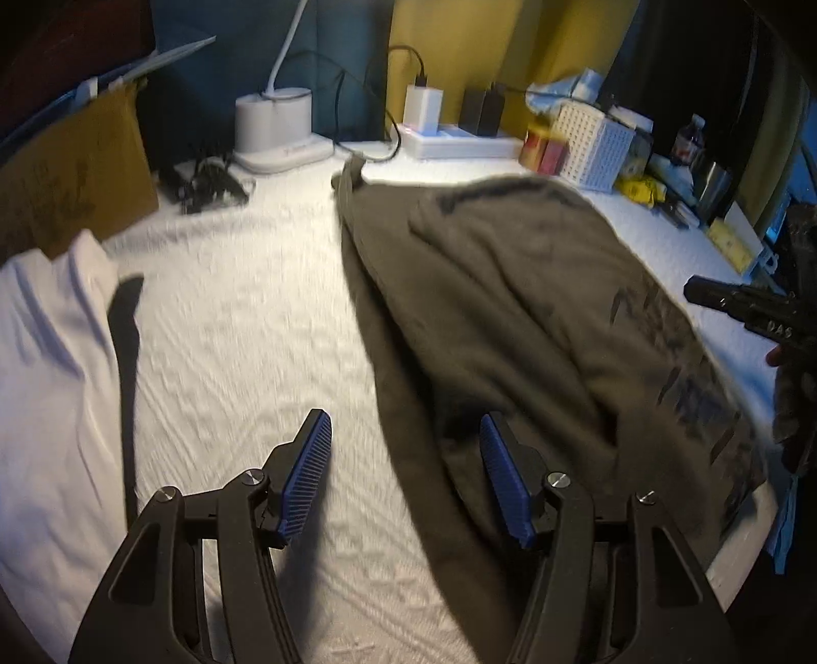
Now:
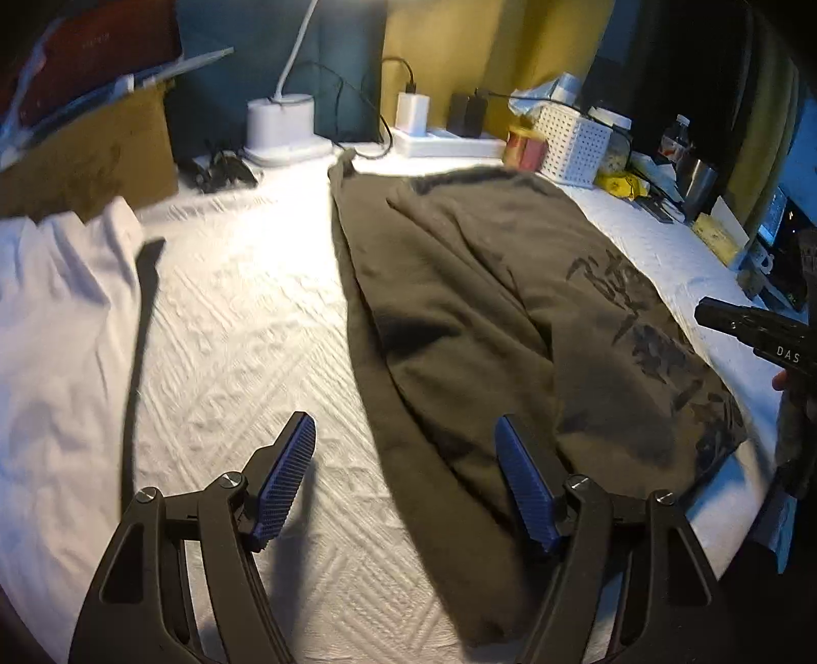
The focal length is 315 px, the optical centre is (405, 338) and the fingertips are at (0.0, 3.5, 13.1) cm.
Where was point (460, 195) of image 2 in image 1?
[489, 214]
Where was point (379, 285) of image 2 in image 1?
[414, 348]
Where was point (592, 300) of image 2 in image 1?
[639, 352]
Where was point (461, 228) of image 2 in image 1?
[497, 261]
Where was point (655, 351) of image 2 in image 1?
[695, 404]
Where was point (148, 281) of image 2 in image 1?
[127, 339]
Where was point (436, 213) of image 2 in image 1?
[467, 241]
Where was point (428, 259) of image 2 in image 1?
[468, 311]
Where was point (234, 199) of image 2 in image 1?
[221, 221]
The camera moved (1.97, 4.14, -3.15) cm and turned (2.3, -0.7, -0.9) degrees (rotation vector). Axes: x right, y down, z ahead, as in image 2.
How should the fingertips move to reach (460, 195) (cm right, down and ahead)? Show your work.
Same point in image 1: (489, 214)
Lens distortion: small
Corrected for the turn = (489, 214) rotated by (-2.3, 0.7, 0.9) degrees = (494, 229)
Parallax in x = 494 - 460 = 34 px
Pixels from centre = 494 - 405 = 89 px
Depth = (focal length * move right - pixels from centre * move ahead) / parallax = (315 * 1.97 - 89 * (-3.15)) / 34 = (620.55 - (-280.35)) / 34 = 900.9 / 34 = 26.5 cm
Right of the camera ≈ 5.1 cm
Down from the camera ≈ -13.1 cm
From the fingertips = (right, down, depth) - fingertips = (5.1, -13.1, 26.5) - (0.0, 3.5, 13.1) = (5.1, -16.6, 13.4) cm
Between the fingers? no
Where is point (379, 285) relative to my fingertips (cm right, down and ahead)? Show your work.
Same point in image 1: (414, 348)
Lens distortion: small
Corrected for the turn = (414, 348) rotated by (-2.3, 0.7, 0.9) degrees = (418, 361)
Parallax in y = 361 - 285 = 76 px
Pixels from centre = 361 - 338 = 23 px
Depth = (focal length * move down - pixels from centre * move ahead) / parallax = (315 * 4.14 - 23 * (-3.15)) / 76 = (1304.1 - (-72.45)) / 76 = 1376.55 / 76 = 18.1 cm
Right of the camera = (x - centre x) * depth / focal length = (379 - 405) * 18.1 / 315 = -1.5 cm
Down from the camera = (y - centre y) * depth / focal length = (285 - 338) * 18.1 / 315 = -3.0 cm
From the fingertips = (right, down, depth) - fingertips = (-1.5, -3.0, 18.1) - (0.0, 3.5, 13.1) = (-1.5, -6.5, 5.0) cm
Between the fingers? no
